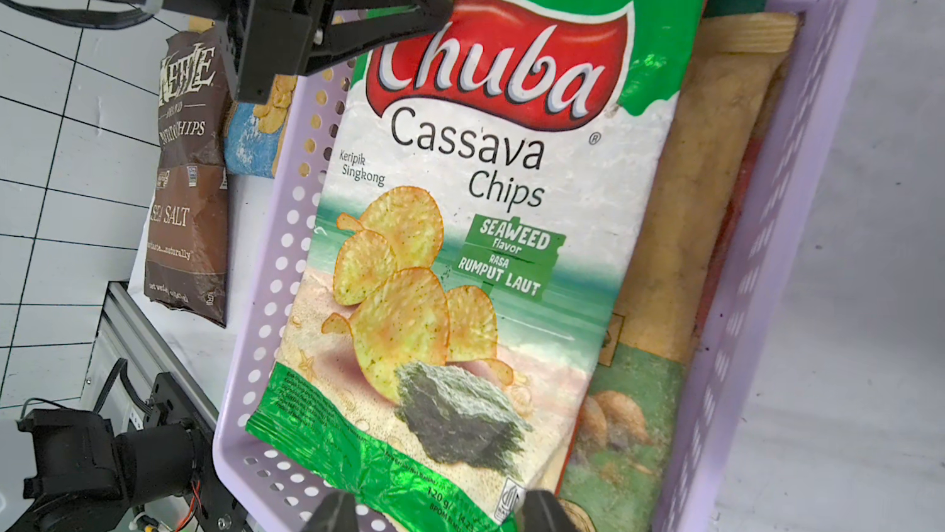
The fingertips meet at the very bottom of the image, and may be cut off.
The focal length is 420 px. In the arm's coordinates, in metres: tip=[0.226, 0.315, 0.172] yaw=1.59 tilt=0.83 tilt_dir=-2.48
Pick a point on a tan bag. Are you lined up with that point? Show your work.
Tan bag: pixel (701, 188)
Going straight down, the gripper lands at: (566, 441)
Error right in the image ~ 0.055 m
Error up in the image ~ 0.097 m
Image right, in the arm's axes = (cos(yaw), sin(yaw)) = (cos(1.59), sin(1.59)) = (-0.019, 1.000)
Image up, in the arm's axes = (-sin(yaw), cos(yaw)) = (-1.000, -0.019)
Move = error right * image right + error up * image up = 0.055 * (-0.019, 1.000) + 0.097 * (-1.000, -0.019) = (-0.098, 0.053) m
Target = tip + move = (0.226, 0.315) + (-0.098, 0.053) = (0.128, 0.368) m
Length of the move = sqrt((-0.098)**2 + 0.053**2) = 0.111 m
Lined up (within 0.02 m)? 0.111 >= 0.02, so no
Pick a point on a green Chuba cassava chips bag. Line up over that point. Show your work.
Green Chuba cassava chips bag: pixel (478, 209)
Going straight down, the gripper lands at: (566, 441)
Error right in the image ~ -0.035 m
Error up in the image ~ 0.096 m
Image right, in the arm's axes = (cos(yaw), sin(yaw)) = (cos(1.59), sin(1.59)) = (-0.019, 1.000)
Image up, in the arm's axes = (-sin(yaw), cos(yaw)) = (-1.000, -0.019)
Move = error right * image right + error up * image up = -0.035 * (-0.019, 1.000) + 0.096 * (-1.000, -0.019) = (-0.095, -0.037) m
Target = tip + move = (0.226, 0.315) + (-0.095, -0.037) = (0.131, 0.278) m
Length of the move = sqrt((-0.095)**2 + (-0.037)**2) = 0.102 m
Lined up to begin with (within 0.02 m)? 0.102 >= 0.02, so no
